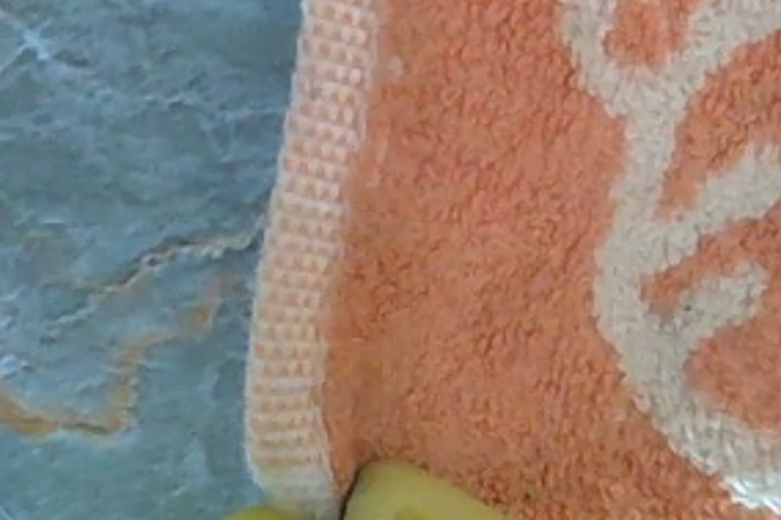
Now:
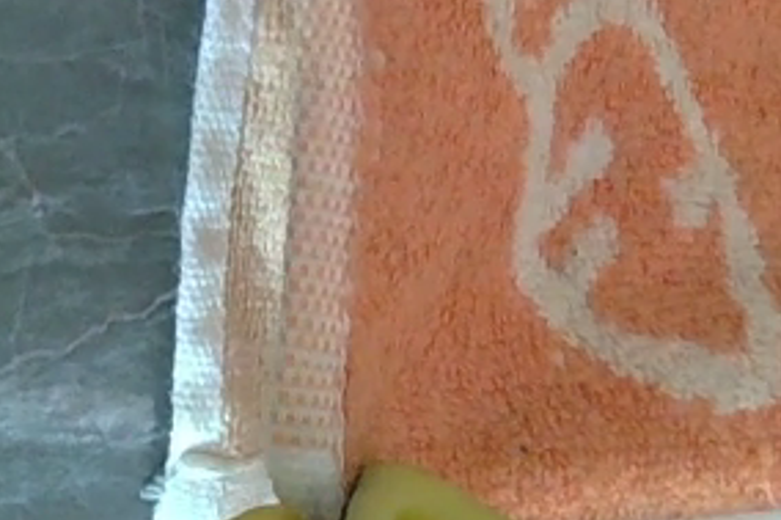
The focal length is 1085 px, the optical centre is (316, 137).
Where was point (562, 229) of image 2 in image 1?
moved
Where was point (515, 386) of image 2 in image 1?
moved
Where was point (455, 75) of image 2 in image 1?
moved
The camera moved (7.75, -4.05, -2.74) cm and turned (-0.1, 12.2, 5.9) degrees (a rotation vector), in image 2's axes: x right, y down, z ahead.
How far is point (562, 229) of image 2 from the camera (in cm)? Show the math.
Match in image 1: it moved, so can't triangulate
Depth by eye ≈ 13.5 cm
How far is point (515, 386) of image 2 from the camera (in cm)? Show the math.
Match in image 1: it moved, so can't triangulate
Depth by eye ≈ 12.8 cm
